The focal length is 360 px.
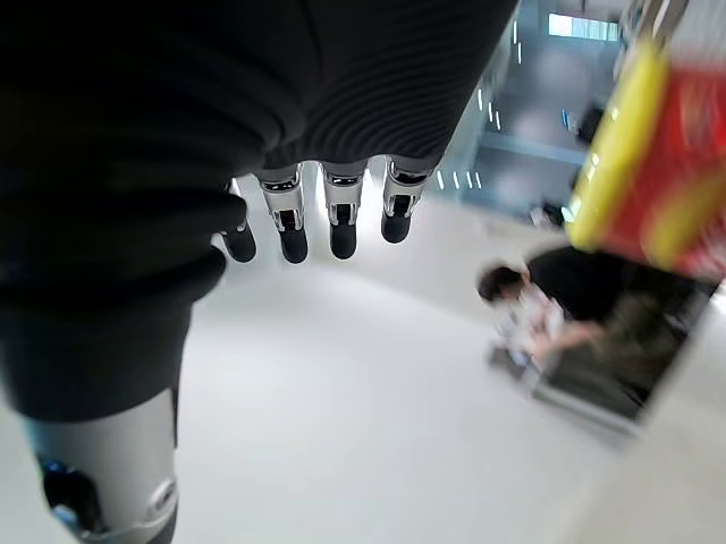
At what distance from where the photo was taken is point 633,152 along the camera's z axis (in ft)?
0.499

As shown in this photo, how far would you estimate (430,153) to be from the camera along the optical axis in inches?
3.89

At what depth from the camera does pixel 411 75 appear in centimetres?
6.8

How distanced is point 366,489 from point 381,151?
1067 mm

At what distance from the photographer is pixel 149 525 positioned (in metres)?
0.069

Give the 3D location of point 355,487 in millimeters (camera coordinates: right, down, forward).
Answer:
(28, 545, 982)

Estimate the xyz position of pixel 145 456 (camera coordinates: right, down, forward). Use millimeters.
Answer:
(-37, 30, 65)

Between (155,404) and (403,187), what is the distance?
0.383ft

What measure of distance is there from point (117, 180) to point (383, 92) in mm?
52

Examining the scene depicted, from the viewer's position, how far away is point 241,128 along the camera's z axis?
0.056 meters

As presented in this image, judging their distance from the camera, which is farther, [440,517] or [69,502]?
[440,517]

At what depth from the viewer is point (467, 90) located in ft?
0.257

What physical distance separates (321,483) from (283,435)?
0.183 metres

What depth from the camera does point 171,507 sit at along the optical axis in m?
0.081

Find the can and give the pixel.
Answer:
[668,147]

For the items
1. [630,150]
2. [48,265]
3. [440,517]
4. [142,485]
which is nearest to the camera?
[48,265]

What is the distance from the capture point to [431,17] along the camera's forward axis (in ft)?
0.191

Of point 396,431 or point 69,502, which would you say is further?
point 396,431
